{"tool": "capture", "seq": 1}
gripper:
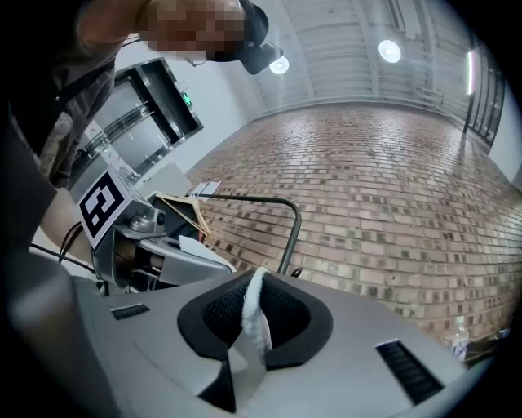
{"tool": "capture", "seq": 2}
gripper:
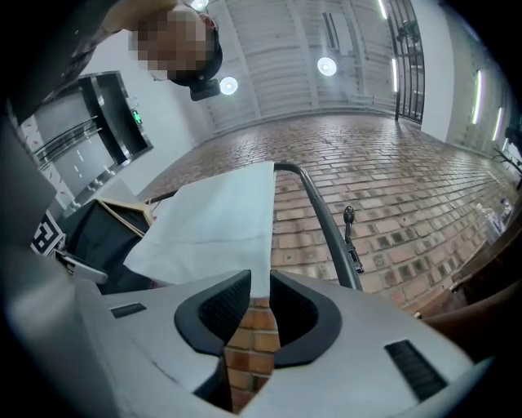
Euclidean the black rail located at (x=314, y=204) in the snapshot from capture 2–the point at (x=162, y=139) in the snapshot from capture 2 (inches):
132.7
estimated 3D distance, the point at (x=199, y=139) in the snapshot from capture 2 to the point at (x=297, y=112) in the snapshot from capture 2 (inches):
128.0
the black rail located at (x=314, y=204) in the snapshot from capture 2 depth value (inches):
8.7
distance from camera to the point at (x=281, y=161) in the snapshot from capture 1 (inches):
44.9
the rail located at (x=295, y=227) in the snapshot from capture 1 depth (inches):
15.9
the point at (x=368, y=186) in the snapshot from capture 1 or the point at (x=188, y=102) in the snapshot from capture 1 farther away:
point at (x=188, y=102) in the snapshot from capture 1
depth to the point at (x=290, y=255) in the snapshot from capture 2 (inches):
14.8
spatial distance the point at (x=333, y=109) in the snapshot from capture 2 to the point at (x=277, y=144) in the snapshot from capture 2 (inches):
149.6
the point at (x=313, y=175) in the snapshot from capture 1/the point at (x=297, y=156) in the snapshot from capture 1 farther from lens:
point at (x=297, y=156) in the snapshot from capture 1
